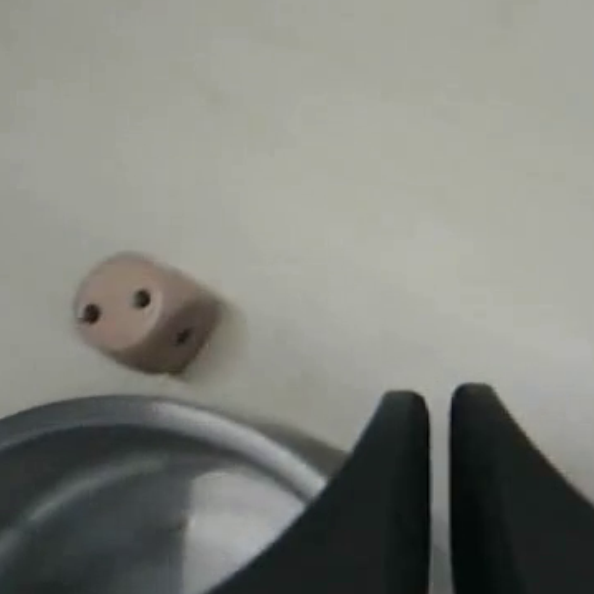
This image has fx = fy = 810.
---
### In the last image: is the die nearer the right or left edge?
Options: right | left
left

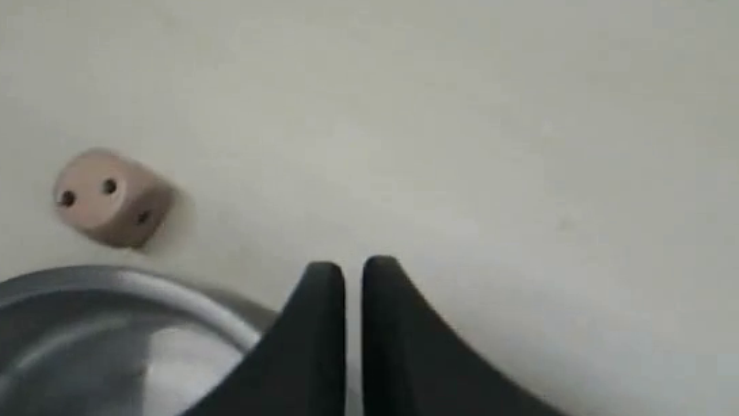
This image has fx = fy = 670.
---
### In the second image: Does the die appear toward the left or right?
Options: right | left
left

